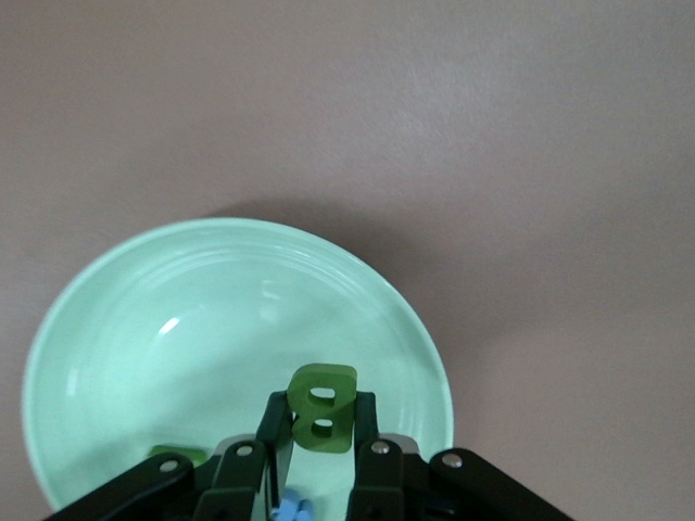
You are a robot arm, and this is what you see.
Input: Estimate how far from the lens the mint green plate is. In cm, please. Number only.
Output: 20.6
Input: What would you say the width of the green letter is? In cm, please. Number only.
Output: 2.3
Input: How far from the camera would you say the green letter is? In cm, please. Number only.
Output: 14.7
